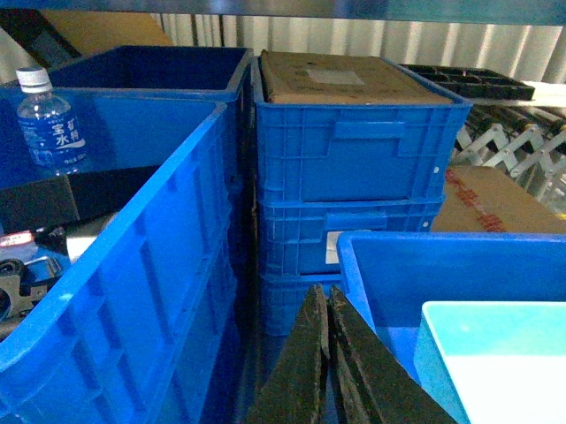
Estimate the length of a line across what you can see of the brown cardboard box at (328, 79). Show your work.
Actual span ≈ 29.0 cm
Opposite edges: (264, 77), (417, 82)
Span in the image = sqrt((417 - 264)^2 + (82 - 77)^2) = 153 px
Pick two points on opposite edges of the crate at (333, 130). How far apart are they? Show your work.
Actual span ≈ 31.0 cm
Opposite edges: (257, 130), (458, 130)
Span in the image = 458 - 257 = 201 px
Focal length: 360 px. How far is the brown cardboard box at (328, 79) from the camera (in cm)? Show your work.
Distance from the camera = focal length * actual span / span in the image = 360 * 29.0 / 153 = 68.2 cm
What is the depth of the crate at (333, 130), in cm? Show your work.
Distance from the camera = focal length * actual span / span in the image = 360 * 31.0 / 201 = 55.5 cm
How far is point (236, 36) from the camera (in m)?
1.454
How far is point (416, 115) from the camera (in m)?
0.530
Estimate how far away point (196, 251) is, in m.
0.424
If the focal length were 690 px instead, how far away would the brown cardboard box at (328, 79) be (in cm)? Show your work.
Distance from the camera = focal length * actual span / span in the image = 690 * 29.0 / 153 = 130.8 cm
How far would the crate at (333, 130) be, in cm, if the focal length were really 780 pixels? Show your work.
Distance from the camera = focal length * actual span / span in the image = 780 * 31.0 / 201 = 120.3 cm
